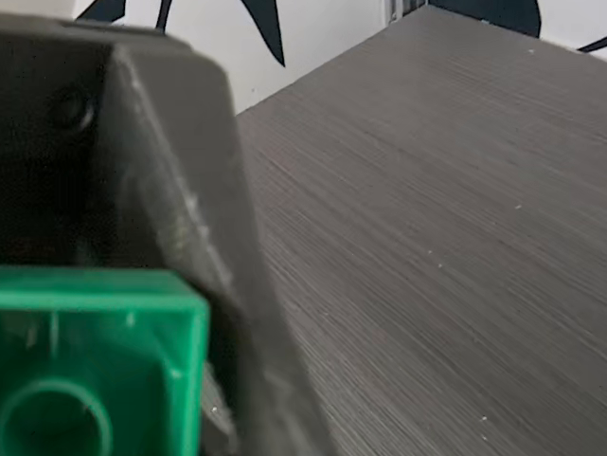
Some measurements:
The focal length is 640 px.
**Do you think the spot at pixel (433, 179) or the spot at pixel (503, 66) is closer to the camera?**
spot at pixel (433, 179)

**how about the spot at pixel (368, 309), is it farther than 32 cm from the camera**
yes

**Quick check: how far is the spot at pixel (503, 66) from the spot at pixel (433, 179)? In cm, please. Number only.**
15.7

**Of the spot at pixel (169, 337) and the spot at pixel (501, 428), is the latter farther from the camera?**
yes

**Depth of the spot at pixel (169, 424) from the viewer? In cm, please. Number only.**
7.4

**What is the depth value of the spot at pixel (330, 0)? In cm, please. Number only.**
81.0

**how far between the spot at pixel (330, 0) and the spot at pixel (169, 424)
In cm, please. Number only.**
78.0

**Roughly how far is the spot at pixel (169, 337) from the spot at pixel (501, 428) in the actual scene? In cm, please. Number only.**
38.2

